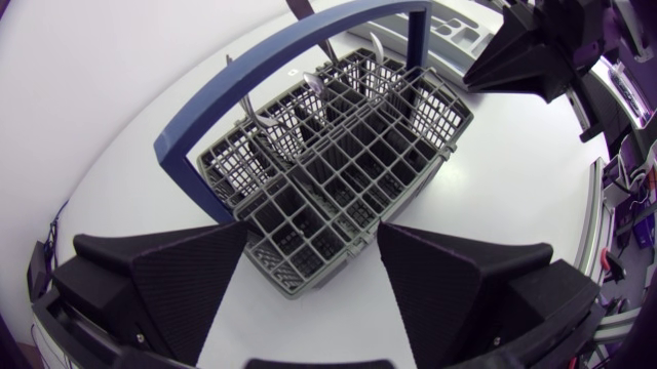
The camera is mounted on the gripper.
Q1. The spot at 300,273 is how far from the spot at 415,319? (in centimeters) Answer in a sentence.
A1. It's about 8.6 cm.

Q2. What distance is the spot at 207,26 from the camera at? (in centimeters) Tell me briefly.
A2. Depth: 46.1 cm.

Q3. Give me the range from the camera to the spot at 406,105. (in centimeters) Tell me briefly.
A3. Roughly 19.9 cm from the viewpoint.

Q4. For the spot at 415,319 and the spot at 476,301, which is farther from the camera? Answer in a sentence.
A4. The spot at 415,319 is farther.

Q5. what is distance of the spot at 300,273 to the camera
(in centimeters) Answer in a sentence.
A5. The depth is 13.6 cm.

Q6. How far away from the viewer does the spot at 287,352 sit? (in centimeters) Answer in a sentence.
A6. I'd estimate 19.9 cm.

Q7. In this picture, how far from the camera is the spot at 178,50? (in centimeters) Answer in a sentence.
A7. Its depth is about 44.8 cm.

